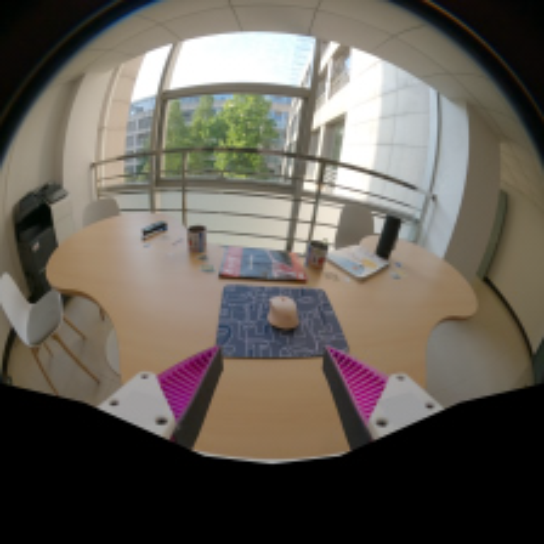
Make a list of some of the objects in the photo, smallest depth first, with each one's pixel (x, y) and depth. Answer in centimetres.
1. dark blue patterned placemat: [244, 331], 47.1 cm
2. beige computer mouse: [282, 312], 48.7 cm
3. patterned mug: [316, 251], 71.9 cm
4. patterned mug: [195, 234], 72.0 cm
5. magazine: [246, 263], 72.4 cm
6. magazine: [355, 261], 83.2 cm
7. black cylindrical speaker: [392, 227], 86.0 cm
8. white chair: [355, 222], 162.5 cm

